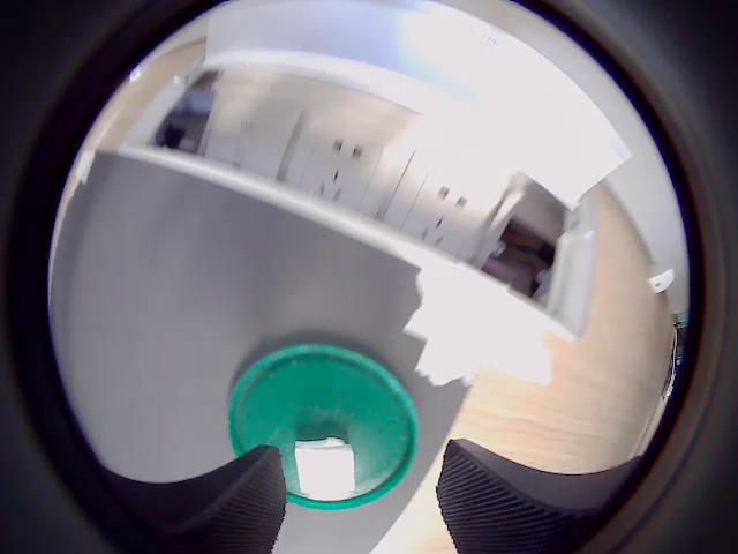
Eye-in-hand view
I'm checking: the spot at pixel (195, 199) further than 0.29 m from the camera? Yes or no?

No

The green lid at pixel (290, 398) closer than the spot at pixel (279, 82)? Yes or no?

Yes

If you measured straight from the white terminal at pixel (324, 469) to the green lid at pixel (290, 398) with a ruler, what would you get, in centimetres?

I get 4 cm.

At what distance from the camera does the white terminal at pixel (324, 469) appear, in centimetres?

It's about 12 cm away.

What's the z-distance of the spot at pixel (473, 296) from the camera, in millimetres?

Looks like 140 mm.

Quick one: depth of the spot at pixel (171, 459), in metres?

0.11 m or so.

